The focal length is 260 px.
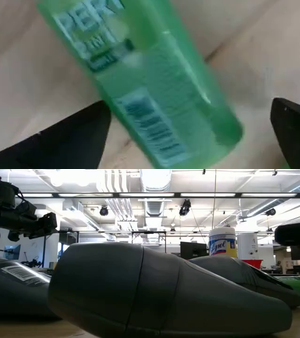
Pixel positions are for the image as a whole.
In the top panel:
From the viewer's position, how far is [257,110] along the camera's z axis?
10.4 centimetres

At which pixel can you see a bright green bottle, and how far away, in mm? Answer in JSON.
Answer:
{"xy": [141, 63], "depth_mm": 78}

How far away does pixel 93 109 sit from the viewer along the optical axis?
9.6 cm

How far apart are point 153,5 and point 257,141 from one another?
0.07 meters

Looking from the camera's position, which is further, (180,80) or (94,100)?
(94,100)

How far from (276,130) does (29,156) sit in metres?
0.09

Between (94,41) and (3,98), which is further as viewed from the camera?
(3,98)

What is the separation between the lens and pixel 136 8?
0.07 m

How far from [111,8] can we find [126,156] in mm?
66

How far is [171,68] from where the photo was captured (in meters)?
0.08

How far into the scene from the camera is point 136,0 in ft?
0.24

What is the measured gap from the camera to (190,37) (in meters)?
0.09

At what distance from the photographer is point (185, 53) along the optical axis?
0.260 feet

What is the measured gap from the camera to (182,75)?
80 mm

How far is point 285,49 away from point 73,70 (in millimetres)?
82

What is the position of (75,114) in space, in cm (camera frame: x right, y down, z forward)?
(-2.5, 1.0, 9.1)

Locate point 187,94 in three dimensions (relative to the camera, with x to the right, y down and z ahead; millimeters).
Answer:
(12, 3, 82)
